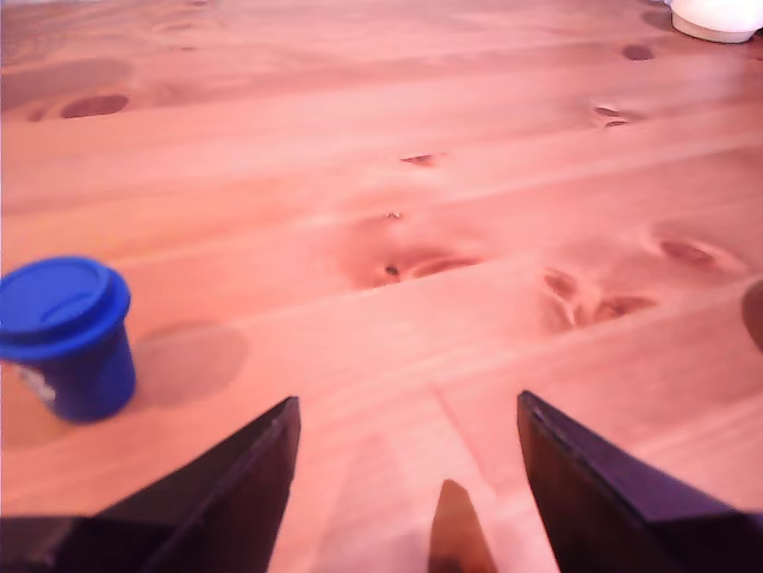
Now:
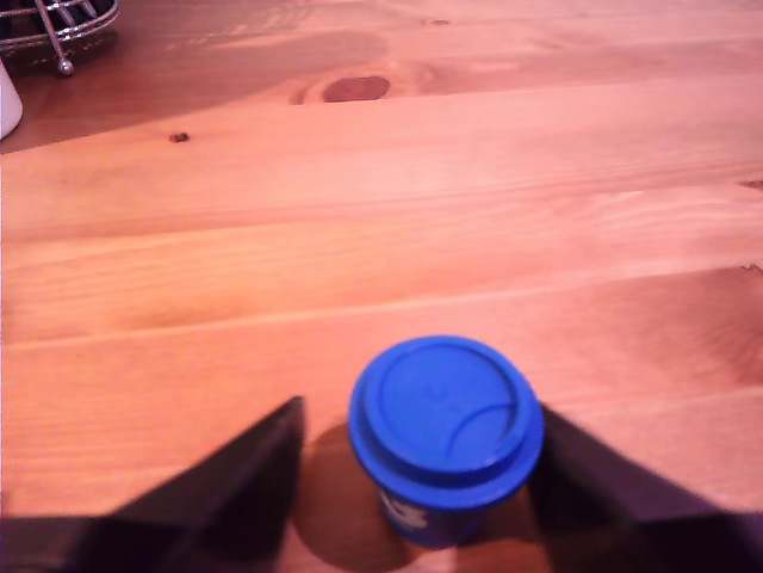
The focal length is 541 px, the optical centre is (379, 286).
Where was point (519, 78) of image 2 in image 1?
[247, 91]
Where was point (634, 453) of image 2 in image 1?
[265, 343]
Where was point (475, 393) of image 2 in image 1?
[70, 287]
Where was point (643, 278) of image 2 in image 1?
[306, 229]
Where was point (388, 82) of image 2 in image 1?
[126, 99]
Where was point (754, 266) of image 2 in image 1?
[391, 214]
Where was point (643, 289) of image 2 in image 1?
[304, 237]
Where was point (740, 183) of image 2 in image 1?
[402, 159]
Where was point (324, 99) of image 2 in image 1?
[62, 116]
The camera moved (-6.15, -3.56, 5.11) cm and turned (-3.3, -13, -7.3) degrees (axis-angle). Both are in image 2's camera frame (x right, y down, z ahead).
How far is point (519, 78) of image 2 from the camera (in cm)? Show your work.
In image 1: (247, 91)
Lens distortion: small
Corrected for the turn = (247, 91) rotated by (3.3, 13, 7.3) degrees = (398, 53)
Disparity in x = 398 − 519 = -121 px
Pixels from centre = 398 − 379 = 19 px
Depth = (focal length × move right − pixels from centre × move ahead) ÷ disparity = (541 × (-6.15) − 19 × 5.11) ÷ (-121) = (-3327.15 − 97.09) ÷ (-121) = -3424.24 ÷ (-121) = 28.3 cm
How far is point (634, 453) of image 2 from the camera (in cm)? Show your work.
In image 1: (265, 343)
Lens distortion: small
Corrected for the turn = (265, 343) rotated by (3.3, 13, 7.3) degrees = (385, 304)
Disparity in x = 385 − 634 = -249 px
Pixels from centre = 385 − 379 = 6 px
Depth = (focal length × move right − pixels from centre × move ahead) ÷ disparity = (541 × (-6.15) − 6 × 5.11) ÷ (-249) = (-3327.15 − 30.66) ÷ (-249) = -3357.81 ÷ (-249) = 13.5 cm
